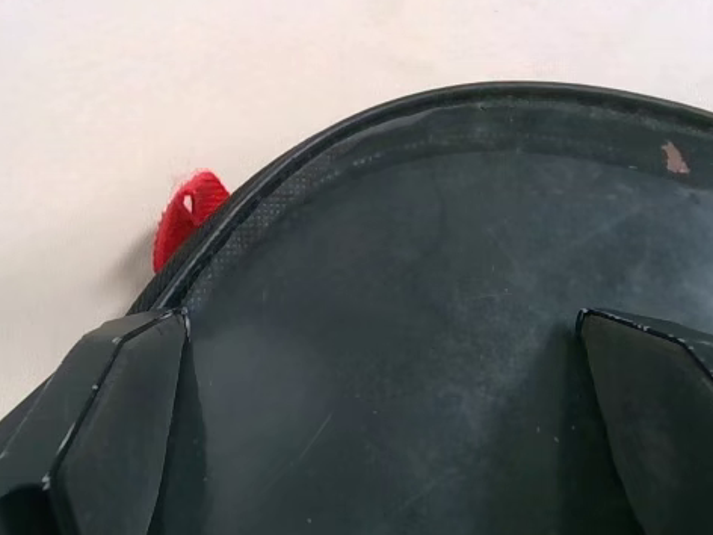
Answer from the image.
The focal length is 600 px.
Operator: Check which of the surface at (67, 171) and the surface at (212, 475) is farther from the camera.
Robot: The surface at (67, 171).
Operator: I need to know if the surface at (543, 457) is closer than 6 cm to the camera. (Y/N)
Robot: N.
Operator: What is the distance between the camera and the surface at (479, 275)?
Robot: 11.3 cm.
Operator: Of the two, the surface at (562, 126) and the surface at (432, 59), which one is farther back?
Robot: The surface at (432, 59).
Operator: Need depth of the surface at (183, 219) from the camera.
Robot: 11.7 cm.
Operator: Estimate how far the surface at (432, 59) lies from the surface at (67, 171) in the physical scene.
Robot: 9.5 cm.
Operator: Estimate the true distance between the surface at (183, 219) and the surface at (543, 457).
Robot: 7.8 cm.
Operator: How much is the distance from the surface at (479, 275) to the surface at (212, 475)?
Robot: 5.9 cm.
